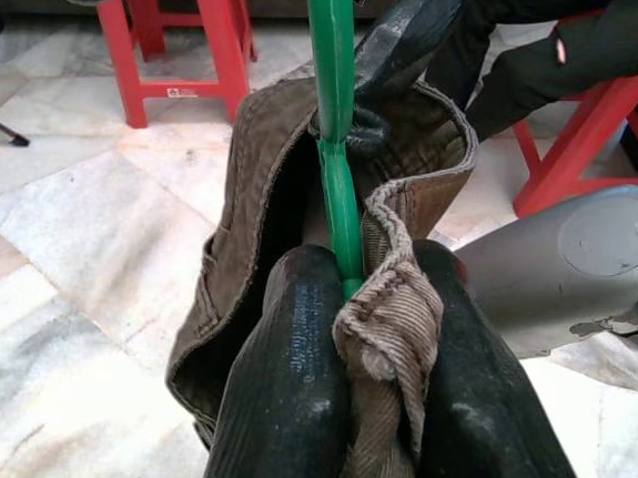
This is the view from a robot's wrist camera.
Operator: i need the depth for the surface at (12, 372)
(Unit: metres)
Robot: about 0.830 metres
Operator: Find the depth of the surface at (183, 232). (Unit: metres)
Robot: about 1.020 metres
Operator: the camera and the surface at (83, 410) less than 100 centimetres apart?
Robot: yes
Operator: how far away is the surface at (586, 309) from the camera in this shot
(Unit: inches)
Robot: about 9.8 inches
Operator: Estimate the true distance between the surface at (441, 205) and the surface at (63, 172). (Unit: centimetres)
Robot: about 118.7 centimetres
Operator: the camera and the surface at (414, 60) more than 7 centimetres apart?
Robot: yes
